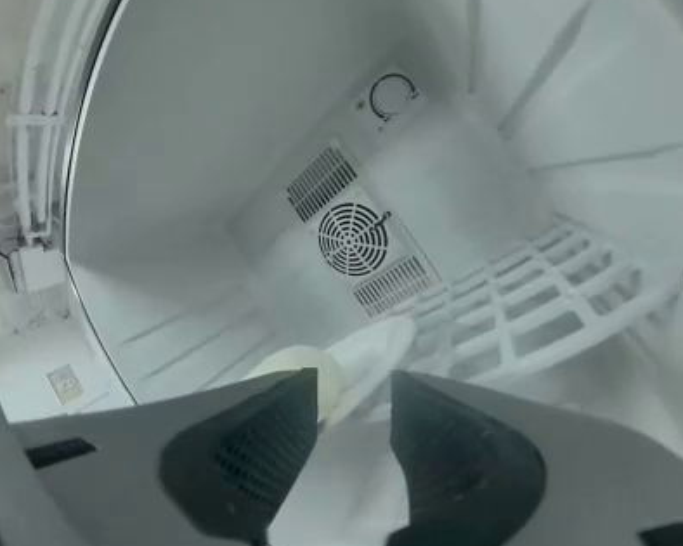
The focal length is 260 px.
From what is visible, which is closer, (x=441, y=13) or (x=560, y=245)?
(x=441, y=13)

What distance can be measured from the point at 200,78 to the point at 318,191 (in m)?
0.166

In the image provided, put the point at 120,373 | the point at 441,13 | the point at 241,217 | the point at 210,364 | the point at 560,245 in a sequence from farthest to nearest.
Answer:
the point at 241,217 → the point at 210,364 → the point at 120,373 → the point at 560,245 → the point at 441,13

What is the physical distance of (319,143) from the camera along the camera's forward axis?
0.260 m

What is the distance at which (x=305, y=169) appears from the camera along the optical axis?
0.912 feet

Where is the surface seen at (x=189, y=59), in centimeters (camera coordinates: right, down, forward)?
(-9.5, -12.6, 11.6)

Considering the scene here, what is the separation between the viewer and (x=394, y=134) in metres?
0.226

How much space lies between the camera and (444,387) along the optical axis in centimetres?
8.8

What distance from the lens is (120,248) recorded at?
240mm

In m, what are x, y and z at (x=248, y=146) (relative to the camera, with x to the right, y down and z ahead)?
(-0.094, -0.125, 0.236)

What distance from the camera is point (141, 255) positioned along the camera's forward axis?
26.3 cm

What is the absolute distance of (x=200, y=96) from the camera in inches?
5.80

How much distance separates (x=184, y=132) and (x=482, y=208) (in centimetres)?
26.3

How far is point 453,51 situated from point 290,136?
18.5cm

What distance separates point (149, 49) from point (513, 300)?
0.245 metres

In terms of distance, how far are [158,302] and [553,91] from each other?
0.356 metres

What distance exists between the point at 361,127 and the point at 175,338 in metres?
0.296

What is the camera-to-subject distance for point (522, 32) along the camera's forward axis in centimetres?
5.6

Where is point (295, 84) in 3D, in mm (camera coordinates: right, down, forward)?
(-41, -159, 187)

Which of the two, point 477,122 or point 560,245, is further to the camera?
point 477,122

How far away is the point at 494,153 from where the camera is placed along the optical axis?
0.190m

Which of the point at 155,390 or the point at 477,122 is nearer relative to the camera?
the point at 477,122

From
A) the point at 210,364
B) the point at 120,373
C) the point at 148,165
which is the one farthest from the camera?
the point at 210,364
